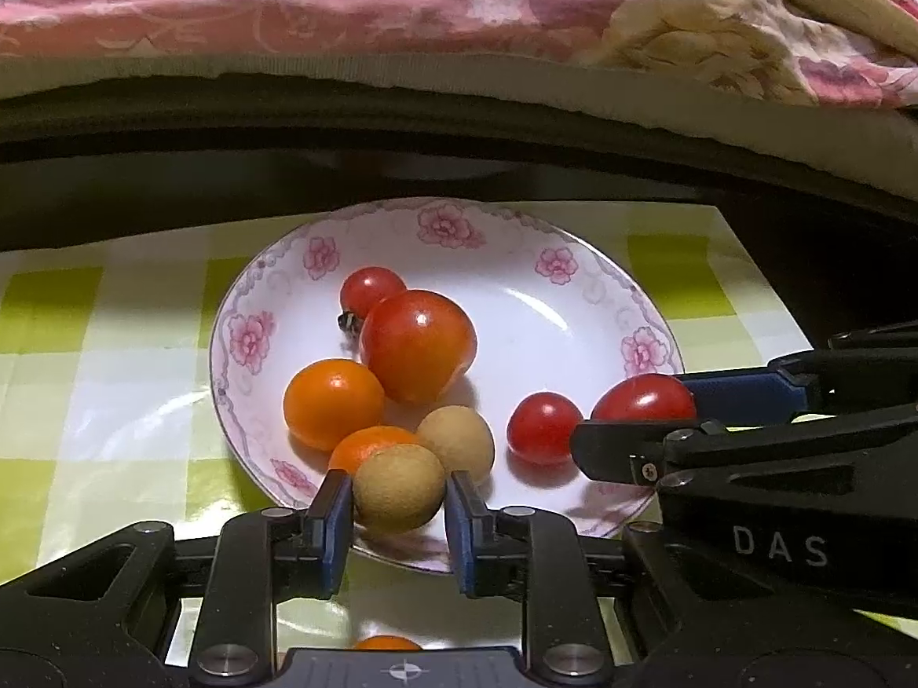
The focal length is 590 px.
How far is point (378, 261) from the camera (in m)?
0.271
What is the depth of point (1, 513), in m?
0.178
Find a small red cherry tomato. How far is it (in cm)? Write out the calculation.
Pixel: (543, 421)
Edges: (532, 464), (553, 393)
Span in the image = √((553 − 532)² + (464 − 393)²) = 74 px
True span ≈ 2.6 cm
Distance = focal length × true span ÷ span in the image = 590 × 2.6 ÷ 74 = 20.7 cm
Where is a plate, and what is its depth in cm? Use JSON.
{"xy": [561, 321], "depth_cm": 25.9}
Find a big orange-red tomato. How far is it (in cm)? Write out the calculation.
Pixel: (416, 342)
Edges: (377, 304), (453, 381)
Span in the image = √((453 − 377)² + (381 − 304)²) = 108 px
True span ≈ 3.9 cm
Distance = focal length × true span ÷ span in the image = 590 × 3.9 ÷ 108 = 21.3 cm
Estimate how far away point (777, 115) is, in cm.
26.5
